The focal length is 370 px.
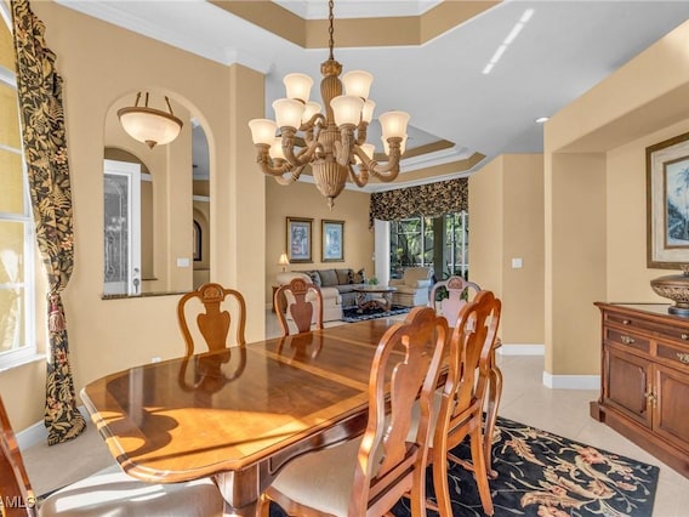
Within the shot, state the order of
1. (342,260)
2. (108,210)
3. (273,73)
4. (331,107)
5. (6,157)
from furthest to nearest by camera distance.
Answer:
(342,260)
(108,210)
(273,73)
(6,157)
(331,107)

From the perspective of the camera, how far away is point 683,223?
107 inches

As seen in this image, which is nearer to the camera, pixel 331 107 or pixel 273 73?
pixel 331 107

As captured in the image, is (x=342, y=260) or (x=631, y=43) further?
(x=342, y=260)

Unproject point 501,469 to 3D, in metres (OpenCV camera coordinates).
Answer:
(0.93, 1.25, 2.19)

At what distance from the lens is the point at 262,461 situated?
3.31 ft

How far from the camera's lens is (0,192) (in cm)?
235

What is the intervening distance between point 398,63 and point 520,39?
1.00 m

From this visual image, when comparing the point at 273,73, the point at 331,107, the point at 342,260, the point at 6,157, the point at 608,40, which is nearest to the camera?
the point at 331,107

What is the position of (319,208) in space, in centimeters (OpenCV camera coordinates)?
(-61, -122, 885)

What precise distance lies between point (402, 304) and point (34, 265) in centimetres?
687

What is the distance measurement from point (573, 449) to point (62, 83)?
168 inches

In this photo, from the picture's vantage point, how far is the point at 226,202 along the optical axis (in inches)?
133

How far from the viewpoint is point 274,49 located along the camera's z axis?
321 centimetres

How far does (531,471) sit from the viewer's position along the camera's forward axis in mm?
2156

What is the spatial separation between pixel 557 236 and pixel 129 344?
3.89 m

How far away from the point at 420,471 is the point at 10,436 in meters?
1.27

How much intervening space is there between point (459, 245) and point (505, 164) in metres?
3.65

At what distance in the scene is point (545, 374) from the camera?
3.65 meters

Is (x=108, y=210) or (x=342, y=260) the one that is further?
(x=342, y=260)

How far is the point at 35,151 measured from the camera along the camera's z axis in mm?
2311

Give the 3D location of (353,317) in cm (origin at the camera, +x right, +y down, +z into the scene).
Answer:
(17, 115, 719)

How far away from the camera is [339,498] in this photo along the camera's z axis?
1.20 meters
